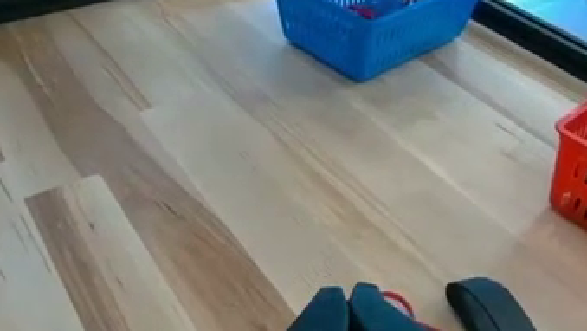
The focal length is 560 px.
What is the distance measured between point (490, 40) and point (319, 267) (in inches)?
11.97

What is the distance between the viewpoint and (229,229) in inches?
12.06

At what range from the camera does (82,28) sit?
0.47m

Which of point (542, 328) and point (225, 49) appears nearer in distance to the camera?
point (542, 328)

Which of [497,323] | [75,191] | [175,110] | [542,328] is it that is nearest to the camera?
[497,323]

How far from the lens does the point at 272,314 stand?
0.27 metres

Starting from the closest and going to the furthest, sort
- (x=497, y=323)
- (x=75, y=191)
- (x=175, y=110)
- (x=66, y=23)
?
(x=497, y=323)
(x=75, y=191)
(x=175, y=110)
(x=66, y=23)

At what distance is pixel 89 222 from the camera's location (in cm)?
30.6

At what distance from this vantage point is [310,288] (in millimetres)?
278

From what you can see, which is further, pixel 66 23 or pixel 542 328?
pixel 66 23

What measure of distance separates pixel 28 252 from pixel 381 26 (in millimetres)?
266

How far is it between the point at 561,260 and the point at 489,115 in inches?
5.37

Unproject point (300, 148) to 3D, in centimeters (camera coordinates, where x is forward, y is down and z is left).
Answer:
(36.6, -1.1, -0.5)

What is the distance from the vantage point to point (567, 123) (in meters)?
0.30

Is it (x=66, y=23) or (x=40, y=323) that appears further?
(x=66, y=23)

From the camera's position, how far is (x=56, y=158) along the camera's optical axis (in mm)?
346

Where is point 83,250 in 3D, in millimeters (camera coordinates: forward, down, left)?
(290, 44, 109)

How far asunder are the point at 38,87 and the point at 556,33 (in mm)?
407

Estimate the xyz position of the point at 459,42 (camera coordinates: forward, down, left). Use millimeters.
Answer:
(489, -104, -142)

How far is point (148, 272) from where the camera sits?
0.918 ft

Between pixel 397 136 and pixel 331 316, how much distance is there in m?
0.31

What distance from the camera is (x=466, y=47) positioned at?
48.1 centimetres

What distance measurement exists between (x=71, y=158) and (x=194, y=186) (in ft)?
0.27
